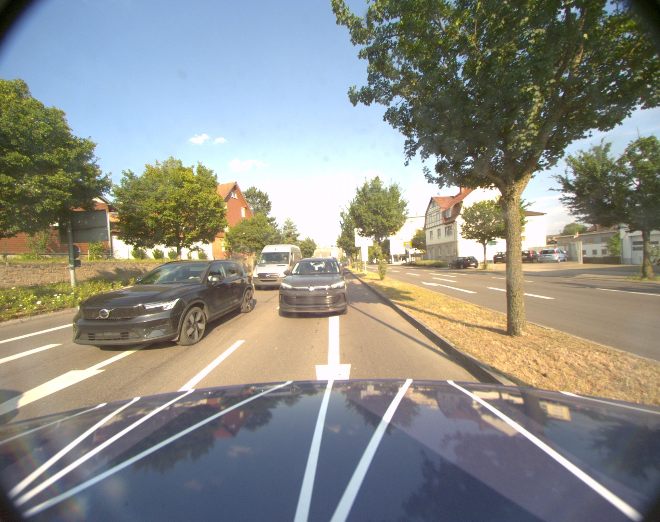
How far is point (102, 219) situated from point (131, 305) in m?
9.71

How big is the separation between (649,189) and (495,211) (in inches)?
423

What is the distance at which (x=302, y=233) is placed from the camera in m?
52.8

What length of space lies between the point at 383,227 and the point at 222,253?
96.2 ft

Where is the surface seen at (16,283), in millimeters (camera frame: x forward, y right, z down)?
(14258, -19105, 1377)

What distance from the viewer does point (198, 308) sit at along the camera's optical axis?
4534mm

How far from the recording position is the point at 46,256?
1804 cm

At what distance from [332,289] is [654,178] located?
15860mm

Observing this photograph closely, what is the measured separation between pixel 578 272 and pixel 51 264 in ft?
122

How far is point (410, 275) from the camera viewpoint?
21.4m

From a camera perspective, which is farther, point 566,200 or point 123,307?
point 566,200

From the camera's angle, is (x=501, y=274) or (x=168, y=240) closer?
(x=168, y=240)

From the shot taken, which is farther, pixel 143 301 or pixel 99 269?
pixel 99 269

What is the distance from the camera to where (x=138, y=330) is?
3.61 meters

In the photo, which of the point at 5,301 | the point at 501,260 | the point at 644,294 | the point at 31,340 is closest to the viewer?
the point at 31,340

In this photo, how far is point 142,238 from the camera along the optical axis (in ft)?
47.4

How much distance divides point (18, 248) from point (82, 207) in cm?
1408

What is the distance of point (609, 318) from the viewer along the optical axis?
5.64m

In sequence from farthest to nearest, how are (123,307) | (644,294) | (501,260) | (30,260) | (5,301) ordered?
1. (501,260)
2. (30,260)
3. (644,294)
4. (5,301)
5. (123,307)

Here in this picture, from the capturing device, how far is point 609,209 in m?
12.4

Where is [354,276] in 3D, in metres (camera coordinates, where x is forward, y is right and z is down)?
(20.80, 2.23, 1.42)

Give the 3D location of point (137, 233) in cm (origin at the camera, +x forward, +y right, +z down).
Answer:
(1415, -1166, -163)

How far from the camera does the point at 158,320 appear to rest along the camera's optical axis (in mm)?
3861
